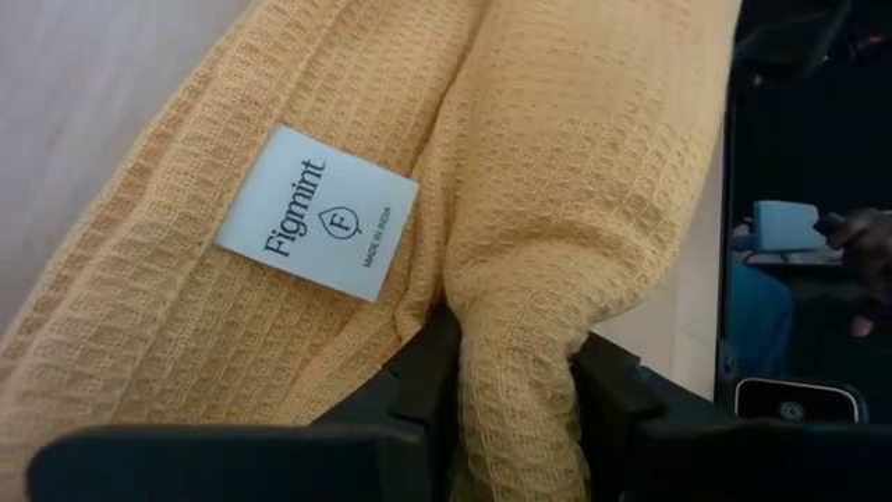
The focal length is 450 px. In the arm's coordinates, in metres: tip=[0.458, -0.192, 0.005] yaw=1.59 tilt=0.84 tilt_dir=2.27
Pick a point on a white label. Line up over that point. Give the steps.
White label: at (317, 211)
Going straight down, the gripper lands at: (491, 334)
Error right in the image ≈ -0.039 m
Error up in the image ≈ 0.027 m
Image right, in the arm's axes = (cos(yaw), sin(yaw)) = (cos(1.59), sin(1.59)) = (-0.019, 1.000)
Image up, in the arm's axes = (-sin(yaw), cos(yaw)) = (-1.000, -0.019)
Move = error right * image right + error up * image up = -0.039 * (-0.019, 1.000) + 0.027 * (-1.000, -0.019) = (-0.026, -0.040) m
Target = tip + move = (0.458, -0.192) + (-0.026, -0.040) = (0.432, -0.232) m
Length of the move = sqrt((-0.026)^2 + (-0.040)^2) = 0.048 m
Lined up before the move (within 0.02 m)? 0.048 >= 0.02, so no
